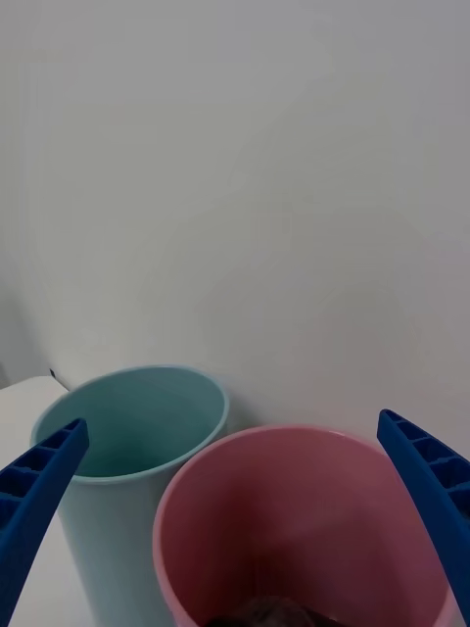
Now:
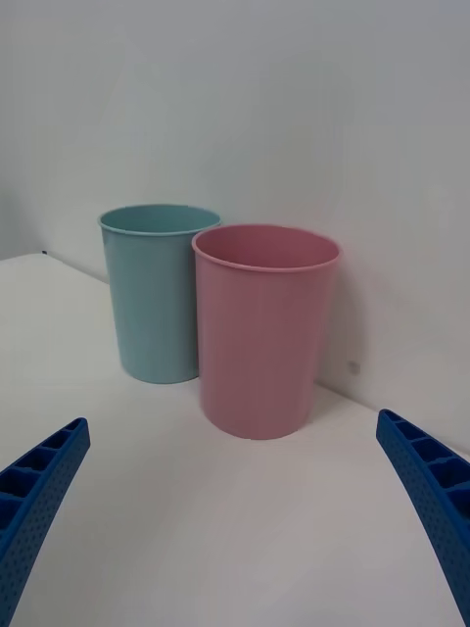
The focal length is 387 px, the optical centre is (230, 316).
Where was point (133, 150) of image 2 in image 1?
[120, 282]
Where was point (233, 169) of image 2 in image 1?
[243, 326]
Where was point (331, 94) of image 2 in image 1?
[396, 230]
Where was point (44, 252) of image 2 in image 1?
[51, 374]
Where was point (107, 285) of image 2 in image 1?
hidden
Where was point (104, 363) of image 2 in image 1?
[71, 609]
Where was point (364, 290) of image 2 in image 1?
out of view
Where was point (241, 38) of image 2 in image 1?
[237, 145]
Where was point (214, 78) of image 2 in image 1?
[206, 200]
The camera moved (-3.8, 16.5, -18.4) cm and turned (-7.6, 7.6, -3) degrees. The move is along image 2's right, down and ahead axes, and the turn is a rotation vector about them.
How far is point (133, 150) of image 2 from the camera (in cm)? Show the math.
Match in image 1: (120, 282)
Lens distortion: small
Without the rotation = (120, 282) rotated by (7.6, -7.6, 3) degrees = (62, 219)
Disparity in x = 62 − 133 = -71 px
Pixels from centre = 62 − 230 = -168 px
Depth = (focal length × move right − pixels from centre × move ahead) ÷ disparity = (387 × (-3.8) − (-168) × (-18.4)) ÷ (-71) = (-1470.6 − 3091.2) ÷ (-71) = -4561.8 ÷ (-71) = 64.3 cm
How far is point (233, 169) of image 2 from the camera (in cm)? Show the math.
Match in image 1: (243, 326)
Lens distortion: small
Without the rotation = (243, 326) rotated by (7.6, -7.6, 3) degrees = (192, 274)
Disparity in y = 274 − 169 = 105 px
Pixels from centre = 274 − 316 = -42 px
Depth = (focal length × move down − pixels from centre × move ahead) ÷ disparity = (387 × 16.5 − (-42) × (-18.4)) ÷ 105 = (6385.5 − 772.8) ÷ 105 = 5612.7 ÷ 105 = 53.5 cm
